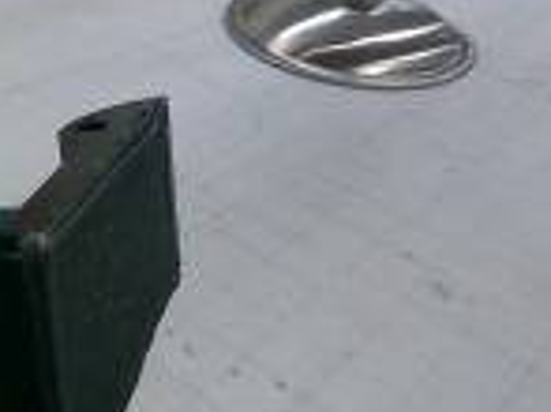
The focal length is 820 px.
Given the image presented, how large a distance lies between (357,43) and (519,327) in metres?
0.211

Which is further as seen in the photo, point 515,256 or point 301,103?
point 301,103

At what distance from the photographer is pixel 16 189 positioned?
0.317m

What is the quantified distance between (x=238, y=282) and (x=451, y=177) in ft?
0.383

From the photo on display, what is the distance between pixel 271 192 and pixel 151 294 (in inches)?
9.28

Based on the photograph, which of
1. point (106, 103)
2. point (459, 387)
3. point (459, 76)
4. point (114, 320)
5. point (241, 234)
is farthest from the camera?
point (459, 76)

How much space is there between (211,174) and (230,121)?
4.3cm

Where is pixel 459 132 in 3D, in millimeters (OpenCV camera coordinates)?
(89, -35, 385)

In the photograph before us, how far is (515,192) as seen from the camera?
13.65 inches

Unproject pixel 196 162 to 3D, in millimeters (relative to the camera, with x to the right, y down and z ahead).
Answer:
(-32, -19, 344)

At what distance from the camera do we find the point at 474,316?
0.923ft

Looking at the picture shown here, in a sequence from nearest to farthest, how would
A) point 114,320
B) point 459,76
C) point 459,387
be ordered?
point 114,320 < point 459,387 < point 459,76

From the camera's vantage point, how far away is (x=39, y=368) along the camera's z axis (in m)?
0.074

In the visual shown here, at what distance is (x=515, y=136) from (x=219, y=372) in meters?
0.208

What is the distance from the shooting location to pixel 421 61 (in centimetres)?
43.6

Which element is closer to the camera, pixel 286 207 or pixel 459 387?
pixel 459 387

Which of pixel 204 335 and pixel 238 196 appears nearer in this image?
pixel 204 335

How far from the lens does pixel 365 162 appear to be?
1.168 feet

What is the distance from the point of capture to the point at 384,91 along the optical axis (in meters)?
0.413

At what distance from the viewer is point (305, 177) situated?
34.2 centimetres

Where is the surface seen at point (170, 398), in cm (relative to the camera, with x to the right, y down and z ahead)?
(-2.9, 5.4, 24.4)

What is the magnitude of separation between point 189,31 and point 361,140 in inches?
5.25

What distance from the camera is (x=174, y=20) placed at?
1.506 feet
